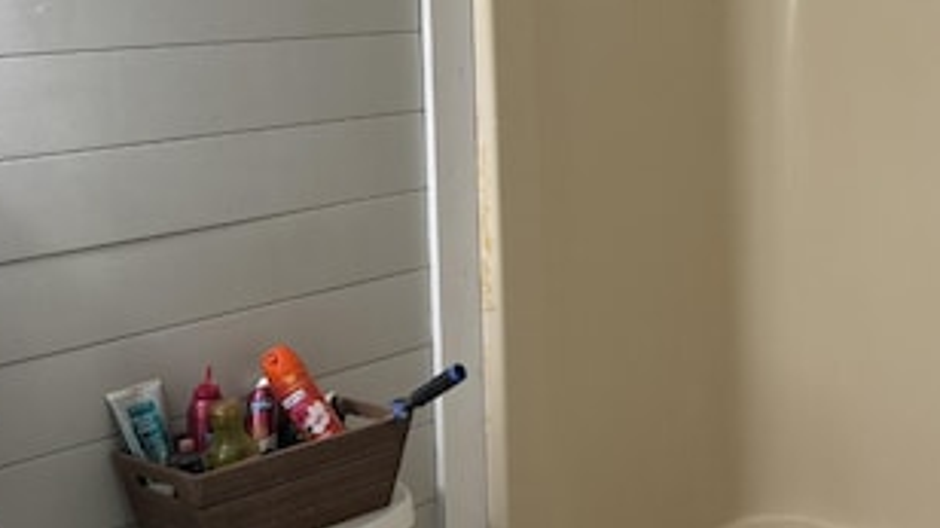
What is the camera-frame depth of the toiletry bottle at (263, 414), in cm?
189.7
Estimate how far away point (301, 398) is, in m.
1.935
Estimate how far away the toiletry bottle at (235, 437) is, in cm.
186.0
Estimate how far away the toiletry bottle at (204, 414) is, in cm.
187.4
